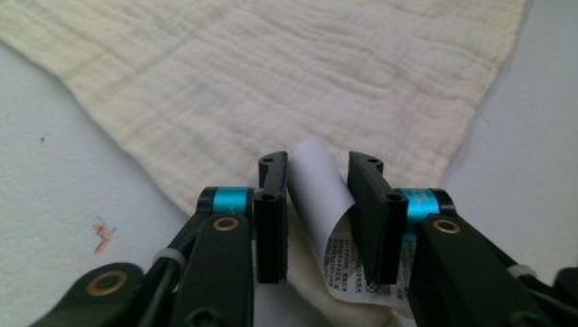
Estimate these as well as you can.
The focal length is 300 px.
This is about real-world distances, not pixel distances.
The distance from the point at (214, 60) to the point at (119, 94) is 4.8 centimetres.
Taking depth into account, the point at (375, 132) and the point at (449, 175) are 3.5 centimetres apart.
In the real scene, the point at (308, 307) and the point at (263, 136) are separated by 7.0 centimetres, point to point.
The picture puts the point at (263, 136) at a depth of 12.9 centimetres.
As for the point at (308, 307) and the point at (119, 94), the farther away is the point at (119, 94).
